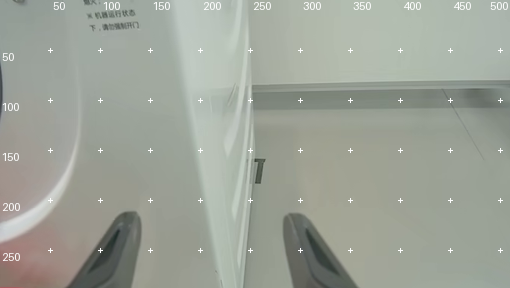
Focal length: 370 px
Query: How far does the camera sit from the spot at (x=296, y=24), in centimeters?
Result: 74.6
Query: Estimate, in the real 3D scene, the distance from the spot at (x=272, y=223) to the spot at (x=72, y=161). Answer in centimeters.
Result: 40.0
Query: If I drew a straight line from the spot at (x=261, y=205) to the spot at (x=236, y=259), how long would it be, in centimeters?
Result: 22.0
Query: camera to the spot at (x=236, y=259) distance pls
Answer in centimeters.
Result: 40.5
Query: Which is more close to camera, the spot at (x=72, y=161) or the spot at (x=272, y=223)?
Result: spot at (x=72, y=161)
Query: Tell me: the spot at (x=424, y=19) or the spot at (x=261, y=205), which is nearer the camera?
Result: spot at (x=261, y=205)
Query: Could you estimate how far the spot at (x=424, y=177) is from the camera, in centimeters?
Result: 67.4
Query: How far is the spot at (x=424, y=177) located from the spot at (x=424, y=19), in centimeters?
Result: 28.7
